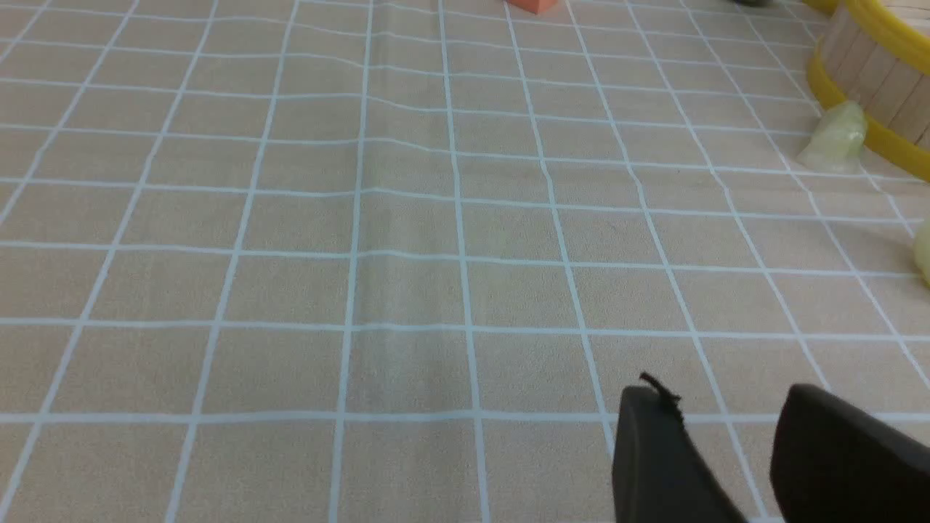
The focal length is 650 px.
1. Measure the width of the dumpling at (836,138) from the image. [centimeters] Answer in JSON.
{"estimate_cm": 2.8}
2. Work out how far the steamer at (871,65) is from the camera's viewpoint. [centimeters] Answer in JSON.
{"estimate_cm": 38.7}
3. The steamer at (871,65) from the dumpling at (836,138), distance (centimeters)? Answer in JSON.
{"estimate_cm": 5.0}
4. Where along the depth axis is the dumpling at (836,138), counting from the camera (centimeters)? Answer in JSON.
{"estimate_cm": 38.3}
